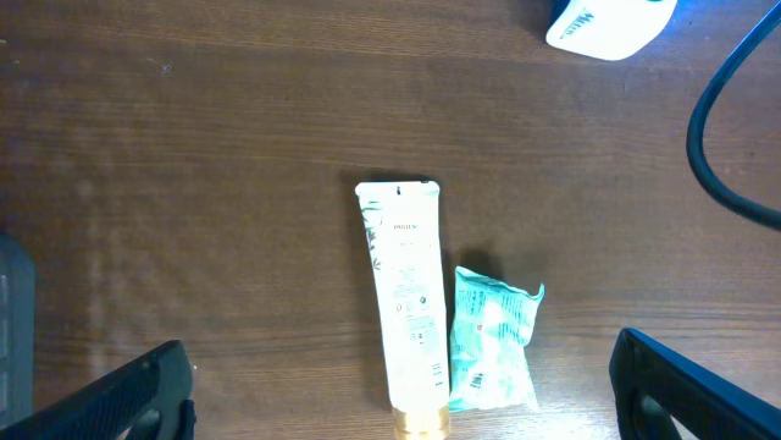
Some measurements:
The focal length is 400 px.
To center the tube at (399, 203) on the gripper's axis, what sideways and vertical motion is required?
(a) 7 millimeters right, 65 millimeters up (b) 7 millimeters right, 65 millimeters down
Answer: (b) 7 millimeters right, 65 millimeters down
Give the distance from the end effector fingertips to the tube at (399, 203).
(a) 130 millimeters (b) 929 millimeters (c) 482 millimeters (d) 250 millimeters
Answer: (d) 250 millimeters
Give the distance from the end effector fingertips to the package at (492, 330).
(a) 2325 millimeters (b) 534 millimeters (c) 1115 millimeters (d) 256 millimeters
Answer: (d) 256 millimeters
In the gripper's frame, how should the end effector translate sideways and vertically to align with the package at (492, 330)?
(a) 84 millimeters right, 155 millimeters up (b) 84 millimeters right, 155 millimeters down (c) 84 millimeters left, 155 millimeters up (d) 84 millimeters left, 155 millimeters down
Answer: (b) 84 millimeters right, 155 millimeters down
